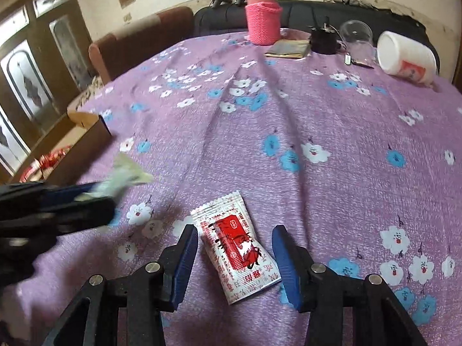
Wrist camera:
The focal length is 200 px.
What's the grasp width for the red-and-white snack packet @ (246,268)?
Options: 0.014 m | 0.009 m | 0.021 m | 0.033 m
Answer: 0.033 m
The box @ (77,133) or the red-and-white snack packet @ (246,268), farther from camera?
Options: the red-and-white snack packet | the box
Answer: the box
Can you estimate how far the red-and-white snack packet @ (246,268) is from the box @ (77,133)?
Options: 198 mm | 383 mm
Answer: 383 mm
